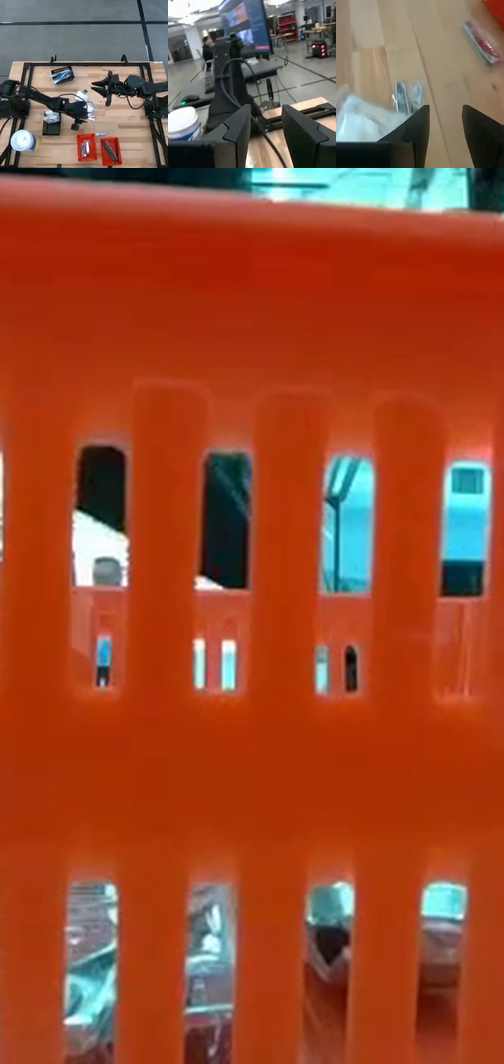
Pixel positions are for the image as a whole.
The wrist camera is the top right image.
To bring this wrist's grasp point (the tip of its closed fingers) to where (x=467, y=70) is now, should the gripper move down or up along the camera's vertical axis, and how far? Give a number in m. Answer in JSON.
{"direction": "up", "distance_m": 0.037}

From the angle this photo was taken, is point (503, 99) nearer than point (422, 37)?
Yes

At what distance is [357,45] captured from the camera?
21.7cm

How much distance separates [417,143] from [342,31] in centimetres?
22.3

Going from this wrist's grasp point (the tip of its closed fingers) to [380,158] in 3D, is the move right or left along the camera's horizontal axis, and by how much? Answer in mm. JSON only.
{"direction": "left", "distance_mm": 30}

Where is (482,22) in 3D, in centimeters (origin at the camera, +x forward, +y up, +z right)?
(21.9, 9.3, 9.4)

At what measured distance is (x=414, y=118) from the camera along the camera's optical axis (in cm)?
8.0

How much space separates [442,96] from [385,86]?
2.77 inches

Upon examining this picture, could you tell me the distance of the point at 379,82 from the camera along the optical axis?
19.2 centimetres

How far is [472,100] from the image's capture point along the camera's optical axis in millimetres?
174

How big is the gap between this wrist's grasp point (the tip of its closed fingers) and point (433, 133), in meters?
0.065

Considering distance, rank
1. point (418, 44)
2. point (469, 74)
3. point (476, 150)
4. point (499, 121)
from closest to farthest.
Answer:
point (476, 150) → point (499, 121) → point (469, 74) → point (418, 44)

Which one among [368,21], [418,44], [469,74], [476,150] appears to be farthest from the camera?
[368,21]

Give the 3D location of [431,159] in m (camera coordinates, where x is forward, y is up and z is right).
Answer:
(0.153, -0.078, 0.012)

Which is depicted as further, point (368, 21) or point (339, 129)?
point (368, 21)

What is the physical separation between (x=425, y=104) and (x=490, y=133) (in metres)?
0.116

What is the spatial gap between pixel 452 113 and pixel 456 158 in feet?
0.153

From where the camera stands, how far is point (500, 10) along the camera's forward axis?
19.8 cm

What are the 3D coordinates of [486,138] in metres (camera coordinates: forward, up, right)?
(0.065, -0.024, 0.030)

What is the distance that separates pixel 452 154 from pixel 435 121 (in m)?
0.038

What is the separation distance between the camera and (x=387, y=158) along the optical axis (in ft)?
0.115

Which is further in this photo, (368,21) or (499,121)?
(368,21)

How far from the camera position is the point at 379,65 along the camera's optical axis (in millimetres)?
202

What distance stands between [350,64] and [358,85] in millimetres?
35

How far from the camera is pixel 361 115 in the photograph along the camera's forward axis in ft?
0.561

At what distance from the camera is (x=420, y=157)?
69mm

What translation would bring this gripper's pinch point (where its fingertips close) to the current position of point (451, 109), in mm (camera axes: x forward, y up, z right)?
(64, -9, 15)
